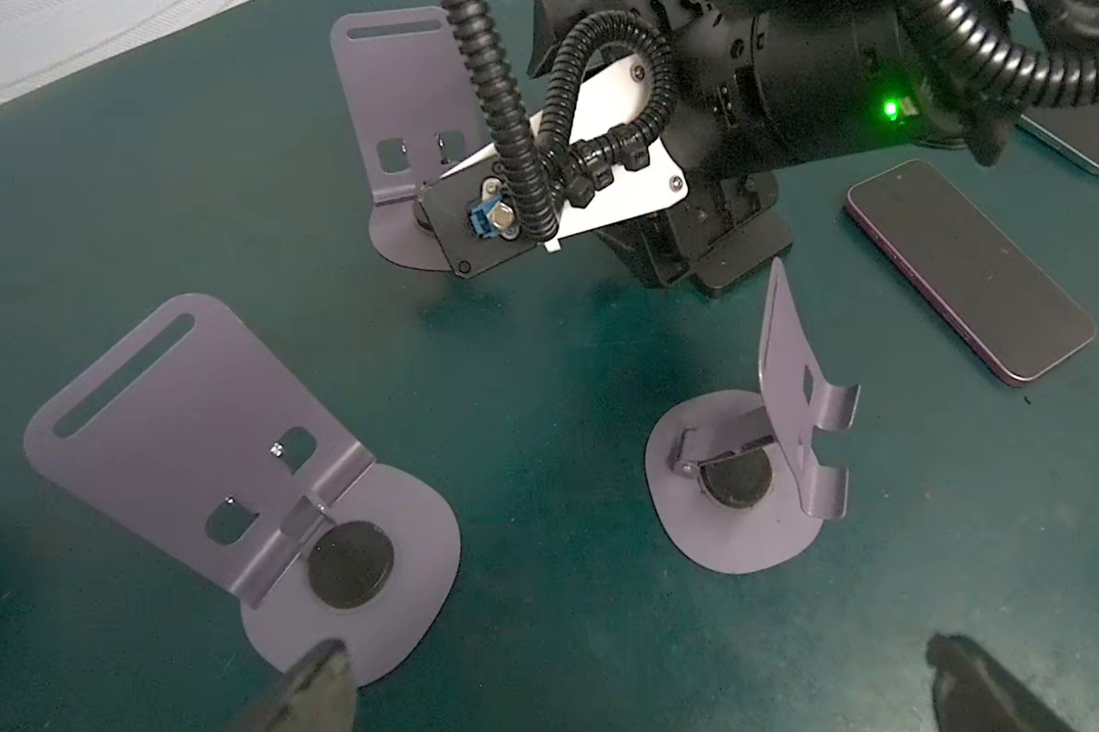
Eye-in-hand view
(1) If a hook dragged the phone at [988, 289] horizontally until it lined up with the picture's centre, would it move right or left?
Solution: Left.
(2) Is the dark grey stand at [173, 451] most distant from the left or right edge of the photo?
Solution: Right.
